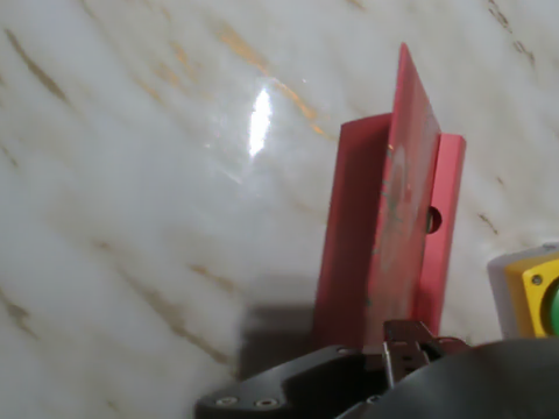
**Question:** What depth does the camera see the board at (388, 233) at?
**Answer:** 9.5 inches

**Question:** What depth does the camera see the point at (219, 106) at?
**Answer:** 16.6 inches

**Question:** What depth does the camera see the point at (550, 291) at?
**Answer:** 14.2 inches

**Question:** What depth does the camera see the point at (133, 65) at?
**Answer:** 16.4 inches

**Question:** What depth does the camera see the point at (278, 318) at?
**Answer:** 16.6 inches

**Question:** What depth does the camera see the point at (533, 274) at?
**Answer:** 14.5 inches

**Question:** what depth is the point at (132, 165) at
**Answer:** 16.4 inches

